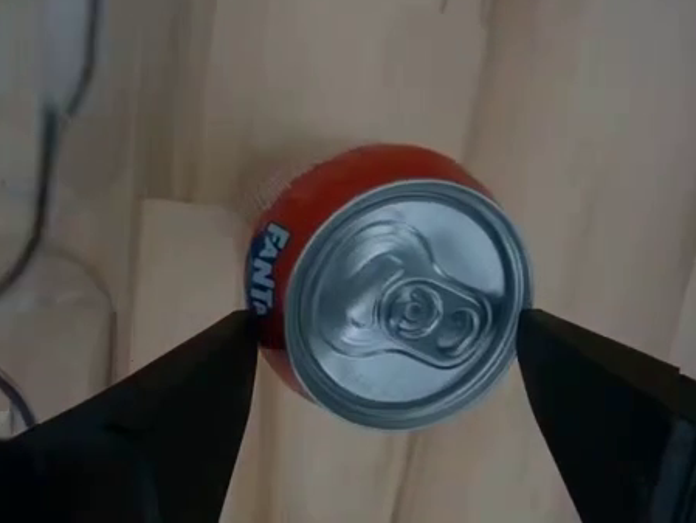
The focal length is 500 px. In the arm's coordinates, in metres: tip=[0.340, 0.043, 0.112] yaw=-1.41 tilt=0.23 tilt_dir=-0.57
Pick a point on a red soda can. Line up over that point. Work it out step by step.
Red soda can: at (386, 306)
Going straight down, the gripper lands at: (381, 336)
Error right in the image ≈ -0.001 m
Error up in the image ≈ 0.008 m
Image right, in the arm's axes = (cos(yaw), sin(yaw)) = (cos(-1.41), sin(-1.41)) = (0.160, -0.987)
Image up, in the arm's axes = (-sin(yaw), cos(yaw)) = (0.987, 0.160)
Move = error right × image right + error up × image up = -0.001 × (0.160, -0.987) + 0.008 × (0.987, 0.160) = (0.008, 0.002) m
Target = tip + move = (0.340, 0.043) + (0.008, 0.002) = (0.348, 0.045) m
Length of the move = √(0.008² + 0.002²) = 0.008 m
Lined up before moving (within 0.02 m)? 0.008 < 0.02, so yes
